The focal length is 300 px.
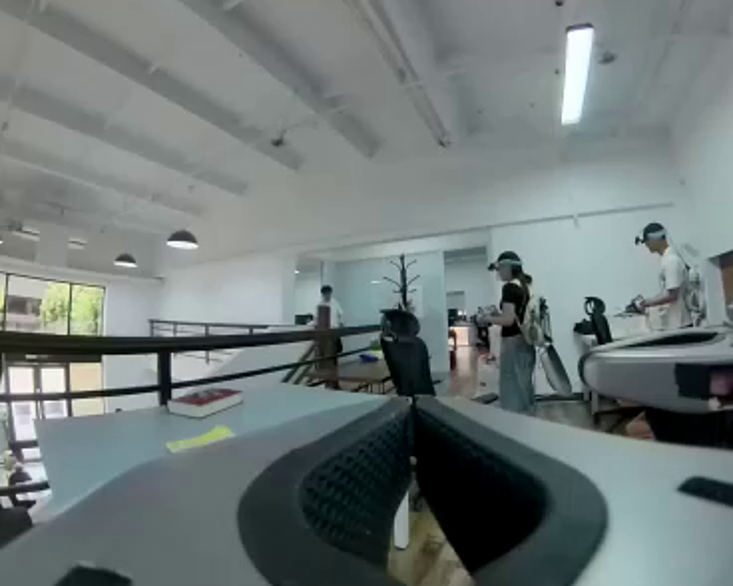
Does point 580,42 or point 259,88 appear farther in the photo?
point 259,88

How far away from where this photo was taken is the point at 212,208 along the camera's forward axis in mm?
6261

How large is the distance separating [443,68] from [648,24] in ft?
6.71

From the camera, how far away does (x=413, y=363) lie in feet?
5.24

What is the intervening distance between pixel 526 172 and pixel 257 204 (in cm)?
478.7

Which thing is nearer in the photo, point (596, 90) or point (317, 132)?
point (596, 90)

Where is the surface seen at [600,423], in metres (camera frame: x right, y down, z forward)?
(2.125, 1.299, 2.226)

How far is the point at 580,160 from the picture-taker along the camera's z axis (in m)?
3.06

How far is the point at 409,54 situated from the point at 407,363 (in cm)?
257.6

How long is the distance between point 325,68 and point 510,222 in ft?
9.59

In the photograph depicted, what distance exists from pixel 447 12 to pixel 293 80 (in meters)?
1.75

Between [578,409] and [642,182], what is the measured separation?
9.598 ft

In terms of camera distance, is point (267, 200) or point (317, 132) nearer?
point (317, 132)

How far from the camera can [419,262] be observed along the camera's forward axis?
5.38 m

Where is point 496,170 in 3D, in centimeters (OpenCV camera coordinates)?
(175.6, -166.4, 361.4)

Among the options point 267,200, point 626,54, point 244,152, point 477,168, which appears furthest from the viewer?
point 267,200

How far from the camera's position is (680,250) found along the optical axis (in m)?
2.42

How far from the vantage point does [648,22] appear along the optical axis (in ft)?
4.16

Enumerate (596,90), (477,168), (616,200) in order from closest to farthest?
(596,90)
(616,200)
(477,168)

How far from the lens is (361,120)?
12.209 ft

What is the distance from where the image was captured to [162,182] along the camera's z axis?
15.918ft

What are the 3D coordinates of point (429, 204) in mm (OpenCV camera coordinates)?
(885, -1272, 4103)

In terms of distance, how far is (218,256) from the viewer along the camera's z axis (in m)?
6.00
